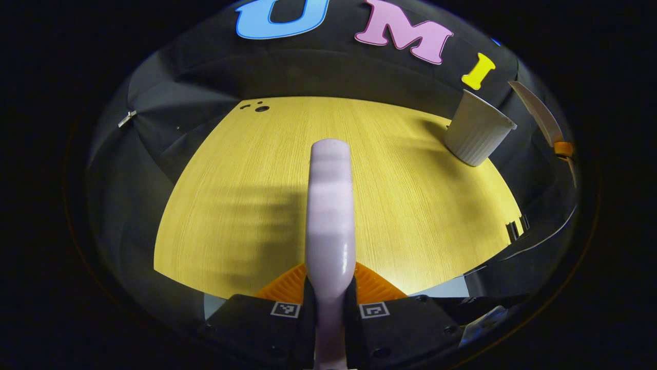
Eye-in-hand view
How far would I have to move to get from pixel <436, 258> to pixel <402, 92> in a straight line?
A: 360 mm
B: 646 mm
B
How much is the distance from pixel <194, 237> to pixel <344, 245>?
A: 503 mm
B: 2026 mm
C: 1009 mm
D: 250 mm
D
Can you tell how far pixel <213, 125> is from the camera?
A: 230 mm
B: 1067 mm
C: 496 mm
C
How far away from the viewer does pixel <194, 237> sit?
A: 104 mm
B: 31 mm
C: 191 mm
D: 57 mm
C
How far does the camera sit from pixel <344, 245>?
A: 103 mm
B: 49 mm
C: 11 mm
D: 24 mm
A
